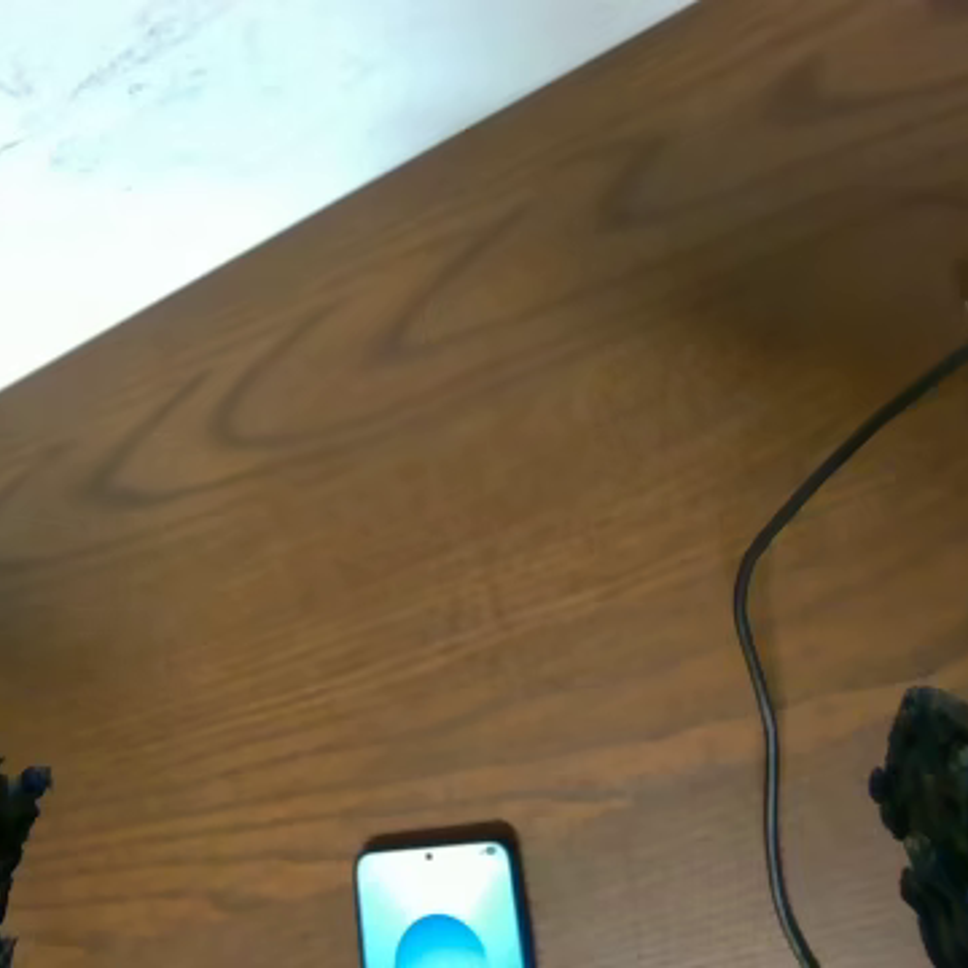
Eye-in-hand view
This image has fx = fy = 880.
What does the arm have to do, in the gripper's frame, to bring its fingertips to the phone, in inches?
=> right: 0.4 in; down: 9.5 in; forward: 7.1 in
